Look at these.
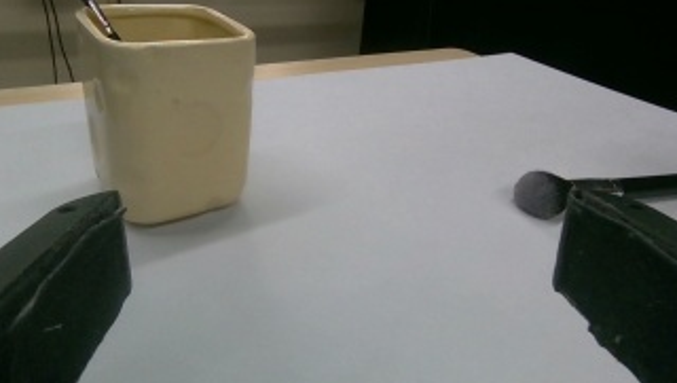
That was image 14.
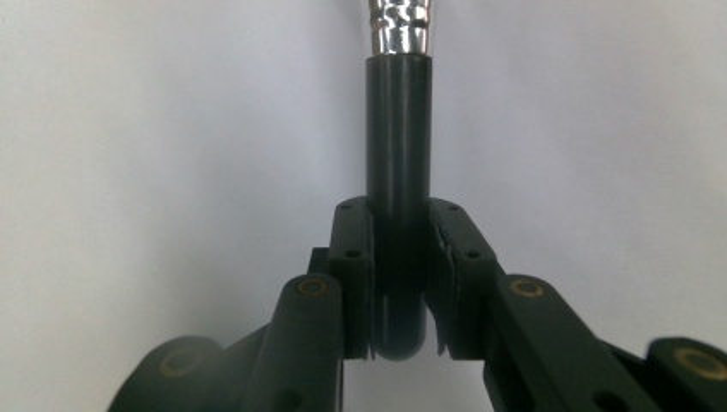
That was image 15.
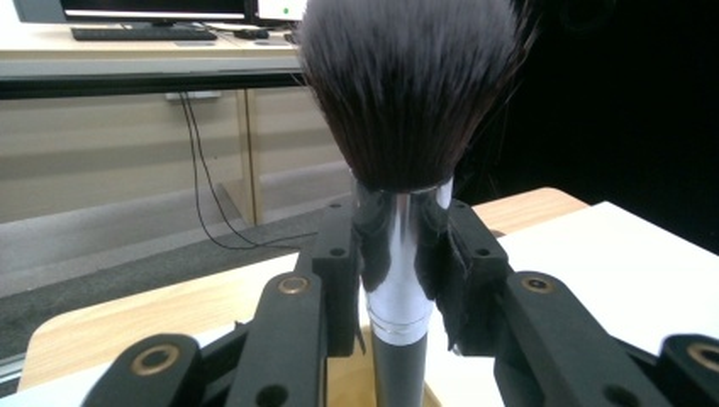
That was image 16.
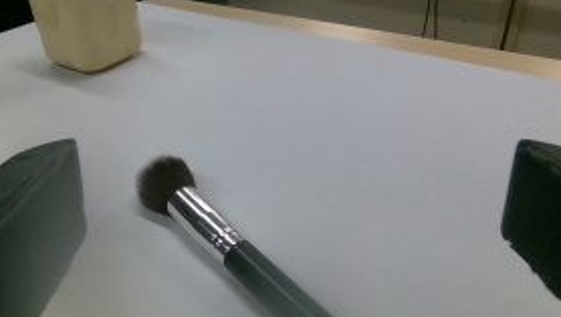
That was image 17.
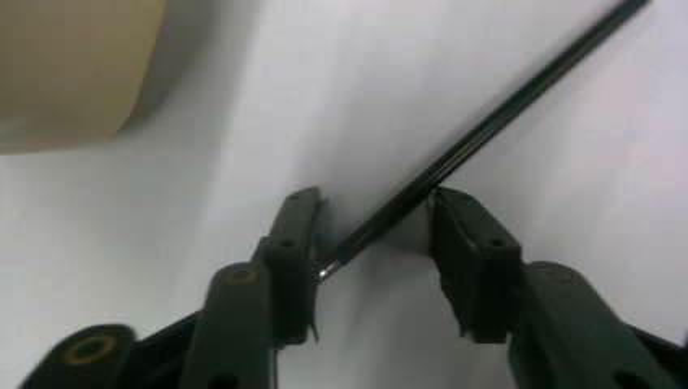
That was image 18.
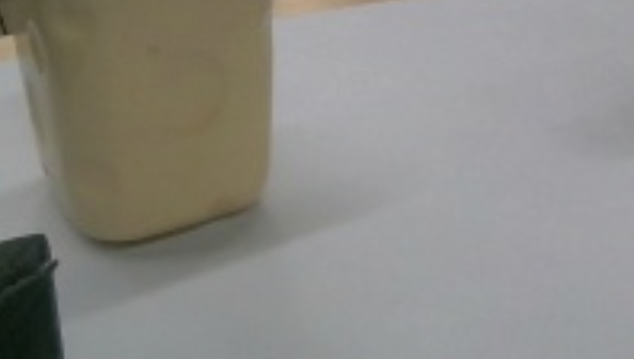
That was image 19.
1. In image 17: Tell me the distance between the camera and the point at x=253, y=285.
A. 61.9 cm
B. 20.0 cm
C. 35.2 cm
B. 20.0 cm
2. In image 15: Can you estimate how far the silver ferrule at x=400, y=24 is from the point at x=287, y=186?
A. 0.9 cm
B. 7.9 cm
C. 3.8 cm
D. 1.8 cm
B. 7.9 cm
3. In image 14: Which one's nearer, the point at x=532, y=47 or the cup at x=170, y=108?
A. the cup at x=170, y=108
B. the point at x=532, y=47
A. the cup at x=170, y=108
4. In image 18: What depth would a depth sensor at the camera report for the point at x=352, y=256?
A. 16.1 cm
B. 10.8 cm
B. 10.8 cm
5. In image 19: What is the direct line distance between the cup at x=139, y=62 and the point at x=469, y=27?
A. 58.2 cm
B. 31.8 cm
B. 31.8 cm
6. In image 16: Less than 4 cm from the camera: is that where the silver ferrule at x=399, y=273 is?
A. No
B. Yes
A. No
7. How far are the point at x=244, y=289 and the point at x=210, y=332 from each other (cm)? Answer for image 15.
2.0 cm
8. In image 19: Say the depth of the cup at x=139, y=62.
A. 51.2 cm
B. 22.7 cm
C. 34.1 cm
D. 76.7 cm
B. 22.7 cm
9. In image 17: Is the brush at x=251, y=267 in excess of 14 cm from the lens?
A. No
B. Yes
B. Yes
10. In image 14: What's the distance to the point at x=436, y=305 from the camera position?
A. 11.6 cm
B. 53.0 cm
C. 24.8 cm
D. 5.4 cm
C. 24.8 cm
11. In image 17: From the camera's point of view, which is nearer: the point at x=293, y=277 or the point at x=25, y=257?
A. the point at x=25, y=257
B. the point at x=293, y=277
A. the point at x=25, y=257
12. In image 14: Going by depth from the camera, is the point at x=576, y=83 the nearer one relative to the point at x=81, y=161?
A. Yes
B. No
B. No
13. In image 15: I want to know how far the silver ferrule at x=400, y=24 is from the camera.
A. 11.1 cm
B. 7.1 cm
B. 7.1 cm
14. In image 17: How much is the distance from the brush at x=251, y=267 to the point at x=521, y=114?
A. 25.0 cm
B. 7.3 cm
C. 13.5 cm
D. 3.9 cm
A. 25.0 cm
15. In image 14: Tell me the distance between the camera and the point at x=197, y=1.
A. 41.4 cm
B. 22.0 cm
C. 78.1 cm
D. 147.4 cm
D. 147.4 cm
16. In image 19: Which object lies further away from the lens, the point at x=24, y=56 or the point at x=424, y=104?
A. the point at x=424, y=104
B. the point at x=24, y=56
A. the point at x=424, y=104
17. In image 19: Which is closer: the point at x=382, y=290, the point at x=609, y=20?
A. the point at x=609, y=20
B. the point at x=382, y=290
B. the point at x=382, y=290
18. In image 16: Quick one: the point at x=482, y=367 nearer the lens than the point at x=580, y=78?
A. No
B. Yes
B. Yes
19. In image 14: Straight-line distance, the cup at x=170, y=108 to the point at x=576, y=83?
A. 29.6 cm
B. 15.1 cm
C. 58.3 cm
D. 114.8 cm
C. 58.3 cm
